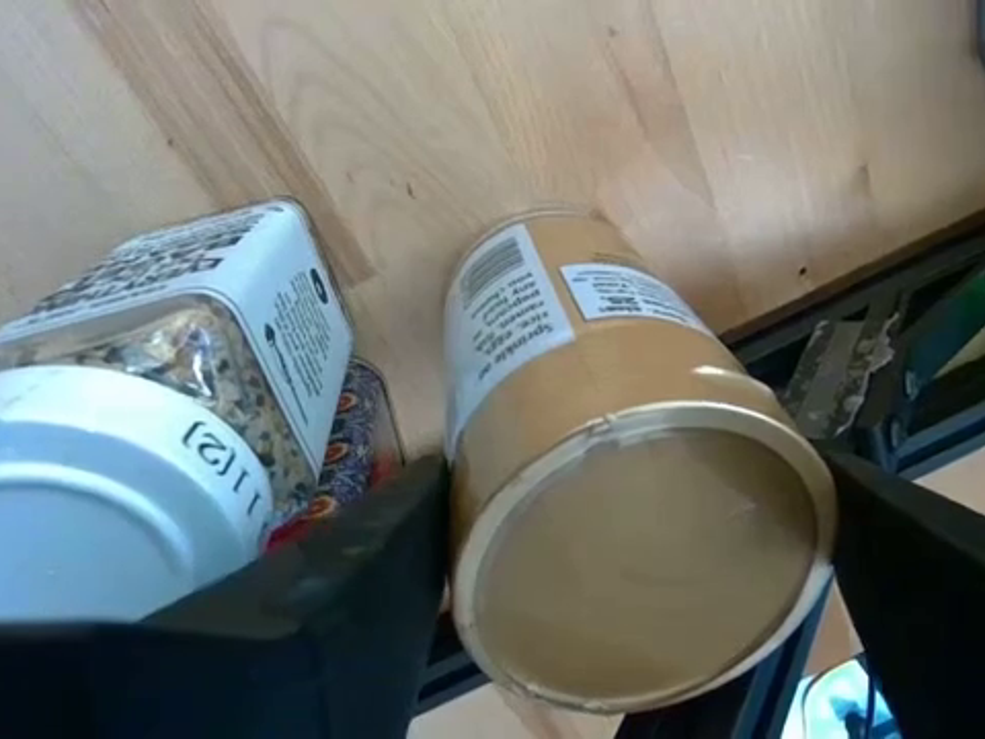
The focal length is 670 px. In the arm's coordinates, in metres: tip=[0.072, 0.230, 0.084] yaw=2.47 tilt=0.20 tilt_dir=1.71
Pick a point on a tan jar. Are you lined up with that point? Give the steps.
Tan jar: pixel (587, 391)
Where the gripper would land: (649, 487)
Error right in the picture ≈ -0.012 m
Error up in the picture ≈ 0.023 m
Picture right, in the arm's axes = (cos(yaw), sin(yaw)) = (cos(2.47), sin(2.47)) = (-0.783, 0.622)
Picture up, in the arm's axes = (-sin(yaw), cos(yaw)) = (-0.622, -0.783)
Move = error right × picture right + error up × picture up = -0.012 × (-0.783, 0.622) + 0.023 × (-0.622, -0.783) = (-0.005, -0.025) m
New position = tip + move = (0.072, 0.230) + (-0.005, -0.025) = (0.067, 0.205) m
Length of the move = √((-0.005)² + (-0.025)²) = 0.025 m
Lined up (within 0.02 m)? 0.025 ≥ 0.02, so no
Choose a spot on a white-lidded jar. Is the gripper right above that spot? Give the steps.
White-lidded jar: pixel (136, 452)
Where the gripper would land: (649, 487)
Error right in the picture ≈ -0.067 m
Error up in the picture ≈ 0.022 m
Picture right, in the arm's axes = (cos(yaw), sin(yaw)) = (cos(2.47), sin(2.47)) = (-0.783, 0.622)
Picture up, in the arm's axes = (-sin(yaw), cos(yaw)) = (-0.622, -0.783)
Move = error right × picture right + error up × picture up = -0.067 × (-0.783, 0.622) + 0.022 × (-0.622, -0.783) = (0.039, -0.059) m
New position = tip + move = (0.072, 0.230) + (0.039, -0.059) = (0.111, 0.171) m
Length of the move = √(0.039² + (-0.059)²) = 0.071 m
Lined up (within 0.02 m)? 0.071 ≥ 0.02, so no
